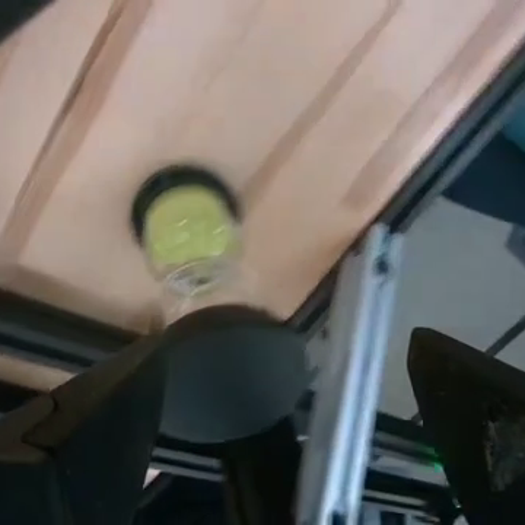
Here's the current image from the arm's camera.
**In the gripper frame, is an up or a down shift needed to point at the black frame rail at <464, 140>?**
Up

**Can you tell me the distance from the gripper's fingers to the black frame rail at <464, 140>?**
About 15.2 cm

